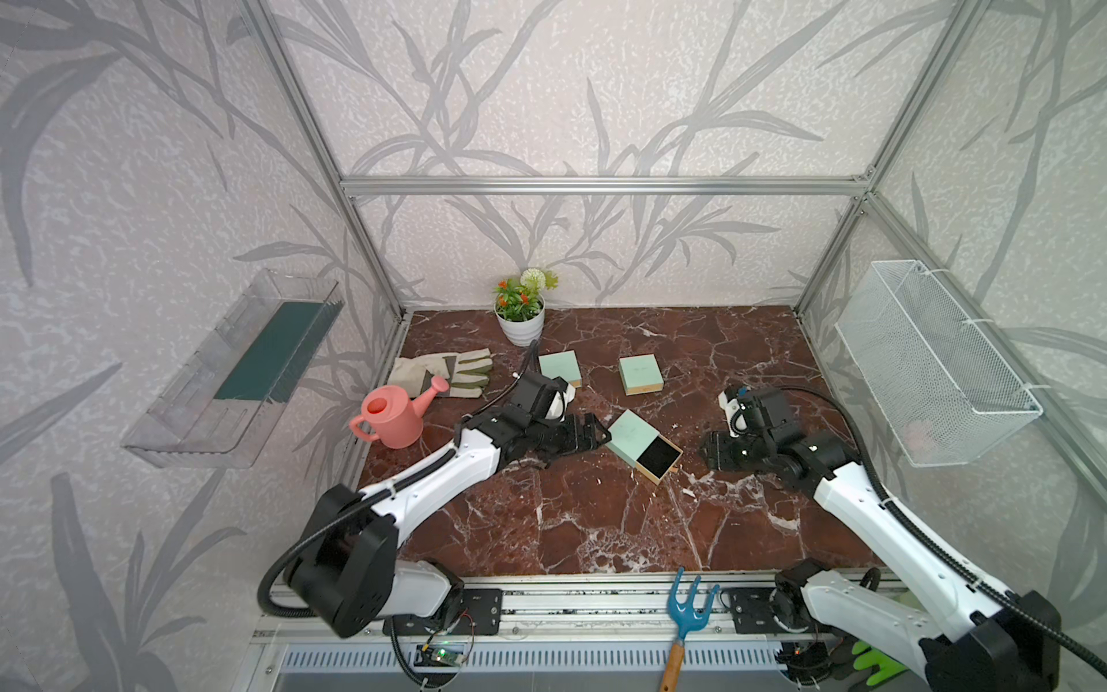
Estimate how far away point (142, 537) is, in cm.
55.4
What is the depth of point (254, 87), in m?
0.74
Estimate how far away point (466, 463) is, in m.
0.54
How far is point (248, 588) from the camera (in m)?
0.72
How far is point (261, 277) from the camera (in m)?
0.77
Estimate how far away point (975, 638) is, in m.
0.38
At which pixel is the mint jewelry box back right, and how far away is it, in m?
(641, 375), 1.055 m
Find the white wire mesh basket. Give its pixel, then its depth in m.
(949, 391), 0.634 m
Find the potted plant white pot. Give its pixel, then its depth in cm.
(528, 332), 110.0 cm
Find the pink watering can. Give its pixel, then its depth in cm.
(389, 416), 87.9 cm
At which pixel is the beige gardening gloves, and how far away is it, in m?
(466, 373), 1.084 m
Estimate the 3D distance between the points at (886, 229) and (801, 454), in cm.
64.5
